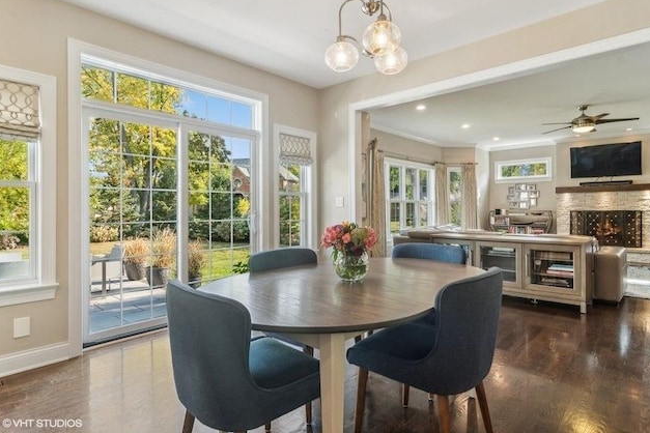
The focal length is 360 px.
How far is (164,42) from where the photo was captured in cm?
334

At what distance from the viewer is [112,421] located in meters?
1.99

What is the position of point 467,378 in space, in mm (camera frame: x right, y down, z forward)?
(593, 677, 1522)

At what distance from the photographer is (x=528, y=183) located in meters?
9.39

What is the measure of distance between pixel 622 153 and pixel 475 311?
29.2ft

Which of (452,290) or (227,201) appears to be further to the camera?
(227,201)

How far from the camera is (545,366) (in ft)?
8.83

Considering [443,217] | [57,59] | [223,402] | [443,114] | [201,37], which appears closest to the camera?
[223,402]

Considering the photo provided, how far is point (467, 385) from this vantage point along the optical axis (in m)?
1.53

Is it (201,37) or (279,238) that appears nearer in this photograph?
(201,37)

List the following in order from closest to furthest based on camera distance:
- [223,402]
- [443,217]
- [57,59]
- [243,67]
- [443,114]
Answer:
[223,402], [57,59], [243,67], [443,114], [443,217]

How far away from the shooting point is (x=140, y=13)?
9.66ft

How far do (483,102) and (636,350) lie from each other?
3.80m

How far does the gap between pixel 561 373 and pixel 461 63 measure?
278 cm

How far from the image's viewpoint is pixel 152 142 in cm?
339

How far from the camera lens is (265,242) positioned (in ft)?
13.7

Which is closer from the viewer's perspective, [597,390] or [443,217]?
[597,390]

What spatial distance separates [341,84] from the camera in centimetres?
457

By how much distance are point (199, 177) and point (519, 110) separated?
17.3ft

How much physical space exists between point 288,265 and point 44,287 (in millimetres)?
1832

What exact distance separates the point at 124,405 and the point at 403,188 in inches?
256

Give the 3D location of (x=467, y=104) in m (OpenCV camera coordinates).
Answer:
(2.18, -1.73, 5.59)

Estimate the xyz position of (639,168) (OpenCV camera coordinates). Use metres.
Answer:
(6.72, -1.03, 7.79)
